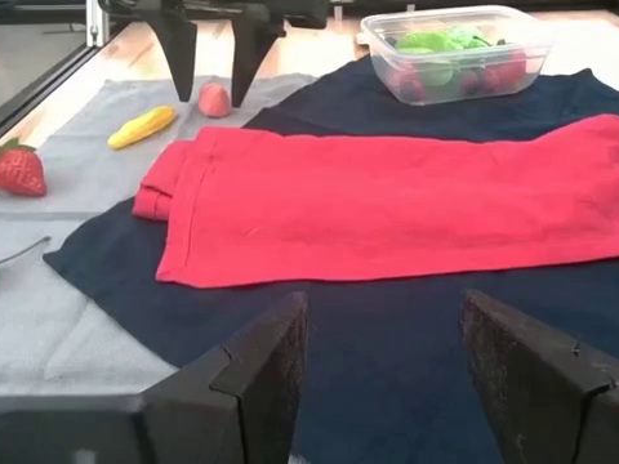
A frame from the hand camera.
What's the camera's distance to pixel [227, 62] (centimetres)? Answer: 49.9 centimetres, roughly.
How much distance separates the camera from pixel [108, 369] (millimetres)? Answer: 196 millimetres, roughly.
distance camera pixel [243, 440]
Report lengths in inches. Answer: It's 2.6 inches away.
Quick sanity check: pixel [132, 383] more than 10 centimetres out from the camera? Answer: yep
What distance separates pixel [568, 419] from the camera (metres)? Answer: 0.062 metres, roughly.
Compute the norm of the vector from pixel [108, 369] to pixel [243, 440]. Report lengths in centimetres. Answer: Just about 15.6 centimetres.
